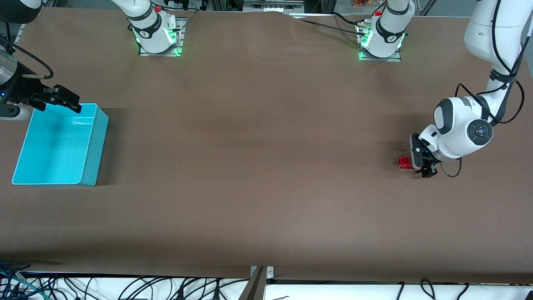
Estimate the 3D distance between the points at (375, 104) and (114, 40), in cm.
123.3
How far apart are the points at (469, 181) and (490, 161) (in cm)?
13.1
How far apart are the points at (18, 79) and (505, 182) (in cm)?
154.7
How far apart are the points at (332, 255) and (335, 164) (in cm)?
34.1
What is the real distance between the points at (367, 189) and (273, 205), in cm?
36.7
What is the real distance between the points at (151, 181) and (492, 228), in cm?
130.4
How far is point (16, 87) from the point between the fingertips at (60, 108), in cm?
15.6
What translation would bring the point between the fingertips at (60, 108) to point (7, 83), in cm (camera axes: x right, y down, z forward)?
1.1, -2.5, -15.4
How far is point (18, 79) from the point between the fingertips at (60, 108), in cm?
16.2
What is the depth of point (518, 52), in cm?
67.0
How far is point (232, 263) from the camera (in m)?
0.964
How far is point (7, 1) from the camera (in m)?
0.433
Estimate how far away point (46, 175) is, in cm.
106.7
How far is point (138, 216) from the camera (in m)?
1.020
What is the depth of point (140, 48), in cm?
126.3
